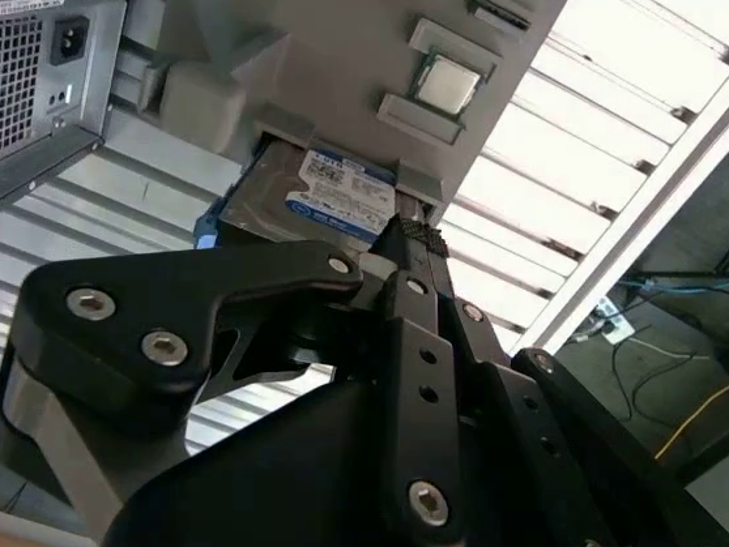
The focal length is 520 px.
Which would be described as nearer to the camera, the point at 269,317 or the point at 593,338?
the point at 269,317

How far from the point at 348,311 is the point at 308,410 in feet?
0.11

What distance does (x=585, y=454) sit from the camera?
99 millimetres

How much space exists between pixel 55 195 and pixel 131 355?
15.48 inches

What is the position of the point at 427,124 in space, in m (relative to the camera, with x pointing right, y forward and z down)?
(0.041, 0.335, -0.096)

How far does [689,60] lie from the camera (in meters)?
0.32

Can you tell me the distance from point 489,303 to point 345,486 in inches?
14.62

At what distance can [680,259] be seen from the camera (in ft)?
4.25

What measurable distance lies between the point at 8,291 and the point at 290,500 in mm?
487

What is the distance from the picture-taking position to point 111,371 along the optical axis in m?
0.07

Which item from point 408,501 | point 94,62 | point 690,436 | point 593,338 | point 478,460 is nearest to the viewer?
point 408,501

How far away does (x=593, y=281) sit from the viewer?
1.339 feet

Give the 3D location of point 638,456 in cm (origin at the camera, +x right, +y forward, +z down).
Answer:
(5.3, 9.8, 3.5)

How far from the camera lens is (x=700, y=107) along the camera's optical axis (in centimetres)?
33.3

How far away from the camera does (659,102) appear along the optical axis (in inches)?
13.17

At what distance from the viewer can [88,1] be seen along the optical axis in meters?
0.27

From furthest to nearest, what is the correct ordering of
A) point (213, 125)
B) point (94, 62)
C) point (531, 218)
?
point (531, 218) > point (94, 62) > point (213, 125)

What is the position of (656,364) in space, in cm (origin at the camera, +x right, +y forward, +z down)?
(85.1, 147.9, 26.7)

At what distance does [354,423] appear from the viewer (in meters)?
0.08

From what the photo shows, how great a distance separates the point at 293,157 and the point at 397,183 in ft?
0.23

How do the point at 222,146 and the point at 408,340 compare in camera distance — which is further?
the point at 222,146

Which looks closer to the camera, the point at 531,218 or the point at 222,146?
the point at 222,146

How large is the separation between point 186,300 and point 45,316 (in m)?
0.02
